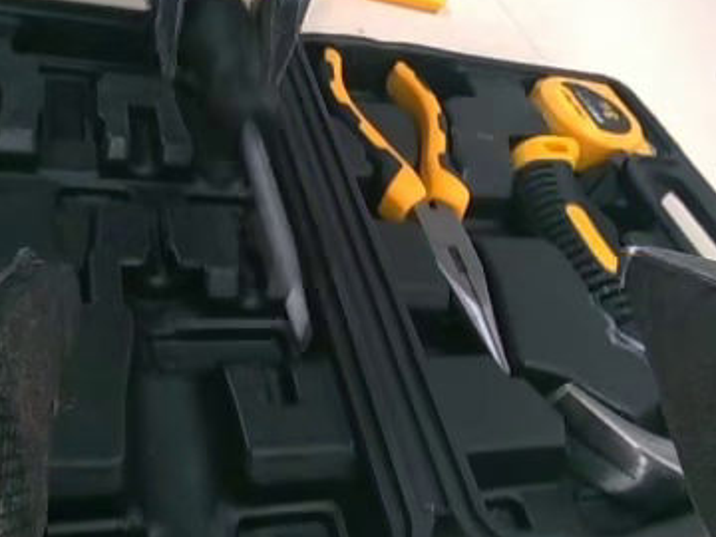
(1) Depth estimate for the spot at (392, 193), please. Round it.
Solution: 28 centimetres
(2) The spot at (516, 496) from the spot at (178, 271), distance? Round it.
Solution: 11 centimetres
(3) What is the Euclidean distance between the spot at (315, 255) and the spot at (595, 514)? Round it.
Solution: 11 centimetres
(4) Along the viewing direction, how far away is the spot at (223, 536)? Round it.
Solution: 19 centimetres
(5) Check whether the distance from the camera to the spot at (561, 311) exceeds 10 centimetres.
Solution: Yes
(6) Straight-line distance, the spot at (223, 536) to the spot at (392, 193)? Round it.
Solution: 13 centimetres
